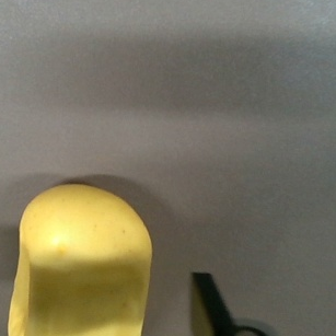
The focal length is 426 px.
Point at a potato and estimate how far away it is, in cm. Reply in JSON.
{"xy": [80, 306], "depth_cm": 15.5}
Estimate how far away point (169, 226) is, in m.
0.18
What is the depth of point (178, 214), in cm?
18.3
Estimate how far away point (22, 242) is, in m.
0.16
